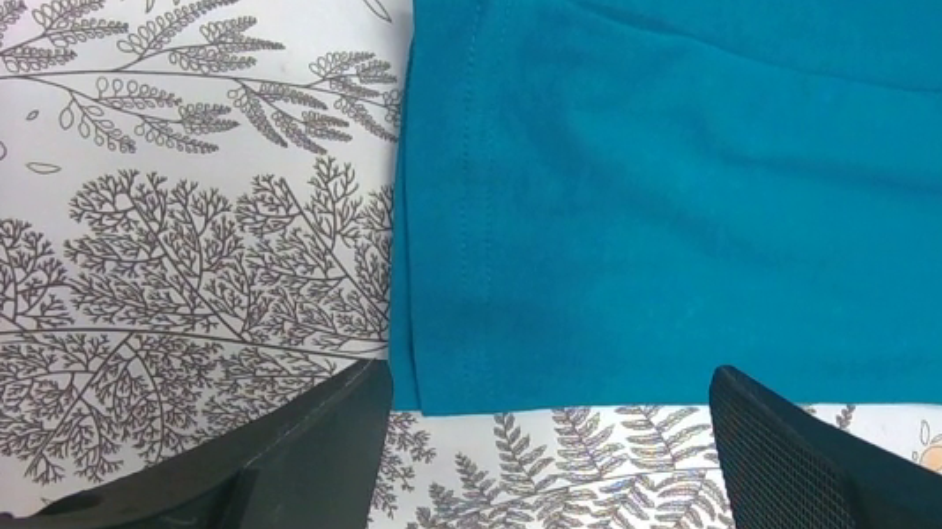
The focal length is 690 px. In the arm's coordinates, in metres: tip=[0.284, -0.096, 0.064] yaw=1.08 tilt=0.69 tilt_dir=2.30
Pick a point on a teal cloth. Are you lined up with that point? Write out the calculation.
Teal cloth: pixel (641, 205)
Spot straight below the gripper: (499, 321)
Offset right in the image ≈ 0.041 m
Offset up in the image ≈ 0.031 m
Image right, in the arm's axes = (cos(yaw), sin(yaw)) = (cos(1.08), sin(1.08)) = (0.471, 0.882)
Image up, in the arm's axes = (-sin(yaw), cos(yaw)) = (-0.882, 0.471)
Move = offset right × image right + offset up × image up = 0.041 × (0.471, 0.882) + 0.031 × (-0.882, 0.471) = (-0.008, 0.051) m
Goal = tip + move = (0.284, -0.096) + (-0.008, 0.051) = (0.276, -0.045) m
Distance to move = √((-0.008)² + 0.051²) = 0.052 m
Lined up (within 0.02 m)? 0.052 ≥ 0.02, so no
